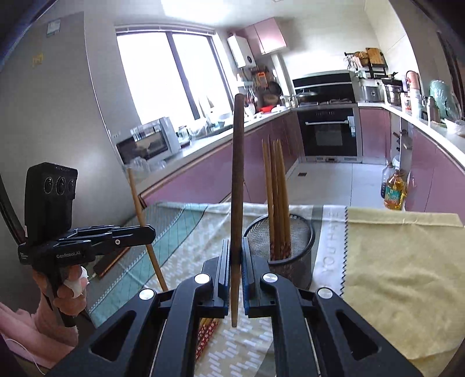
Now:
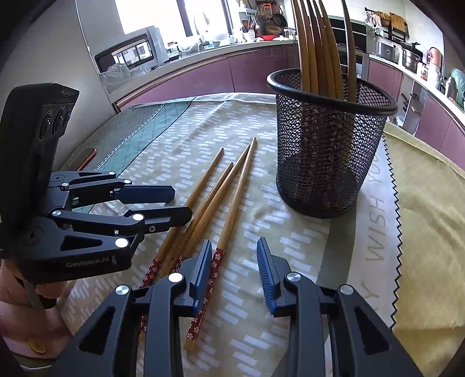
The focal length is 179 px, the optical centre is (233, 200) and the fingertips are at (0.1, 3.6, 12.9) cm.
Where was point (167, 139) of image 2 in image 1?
[189, 246]
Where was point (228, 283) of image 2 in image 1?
[229, 337]
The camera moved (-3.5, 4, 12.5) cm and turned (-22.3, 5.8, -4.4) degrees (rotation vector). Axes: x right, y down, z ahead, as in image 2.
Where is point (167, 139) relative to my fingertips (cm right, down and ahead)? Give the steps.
In image 1: (189, 246)
Lens distortion: too large to triangulate
Depth ~ 25.5 cm
Right of the camera ~ -10.3 cm
Down from the camera ~ -9.7 cm
Offset = (right, down, depth) - fingertips = (-10.3, -9.7, 25.5) - (0.1, 3.6, 12.9) = (-10.4, -13.3, 12.6) cm
If I closed now, would that point be between the fingertips? no
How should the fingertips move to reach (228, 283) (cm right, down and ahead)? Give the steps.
In image 1: (229, 337)
Lens distortion: too large to triangulate
Depth ~ 11.7 cm
Right of the camera ~ -0.4 cm
Down from the camera ~ 5.8 cm
Offset = (right, down, depth) - fingertips = (-0.4, 5.8, 11.7) - (0.1, 3.6, 12.9) = (-0.5, 2.2, -1.2) cm
If I closed now, would that point be between the fingertips? no
